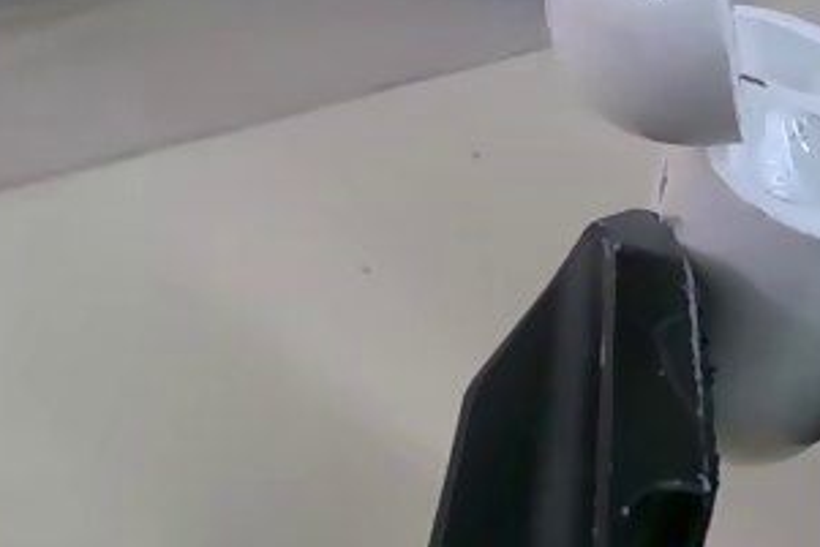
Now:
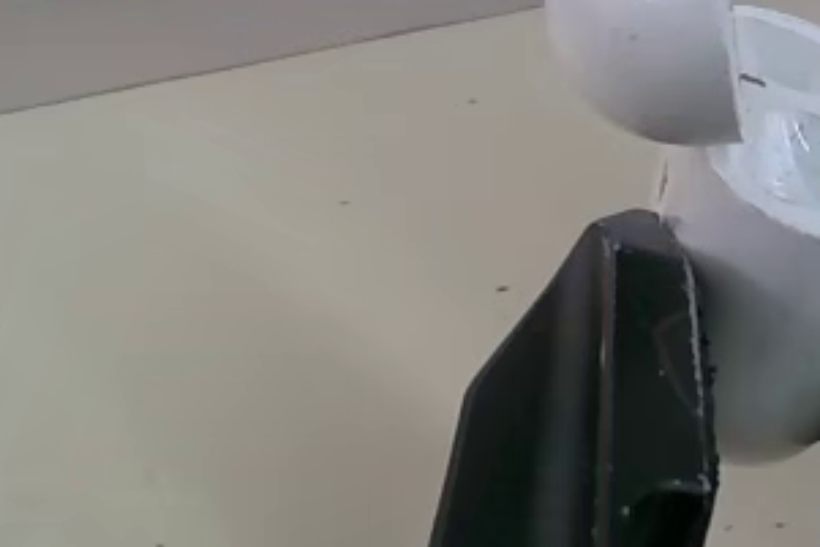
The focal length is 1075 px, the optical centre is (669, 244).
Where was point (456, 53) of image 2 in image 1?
[452, 104]
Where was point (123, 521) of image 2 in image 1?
out of view
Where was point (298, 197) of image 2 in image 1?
[320, 265]
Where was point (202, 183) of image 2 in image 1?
[222, 255]
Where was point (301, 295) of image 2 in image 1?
[340, 369]
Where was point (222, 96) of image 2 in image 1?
[226, 160]
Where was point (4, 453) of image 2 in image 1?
out of view
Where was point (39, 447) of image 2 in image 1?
out of view
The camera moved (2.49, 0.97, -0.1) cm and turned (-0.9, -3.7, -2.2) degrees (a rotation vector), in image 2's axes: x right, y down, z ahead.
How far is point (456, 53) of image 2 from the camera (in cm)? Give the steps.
Same point in image 1: (452, 104)
Lens distortion: small
Without the rotation = (452, 104) rotated by (0.9, 3.7, 2.2) degrees = (529, 82)
Parallax in x = 529 - 456 = 73 px
Pixels from centre = 529 - 669 = -140 px
Depth = (focal length * move right - pixels from centre * move ahead) / parallax = (1075 * 2.49 - (-140) * (-0.1)) / 73 = (2676.75 - 14) / 73 = 2662.75 / 73 = 36.5 cm
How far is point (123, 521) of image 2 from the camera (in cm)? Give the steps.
Same point in image 1: out of view, so can't triangulate
Depth ~ 18.1 cm
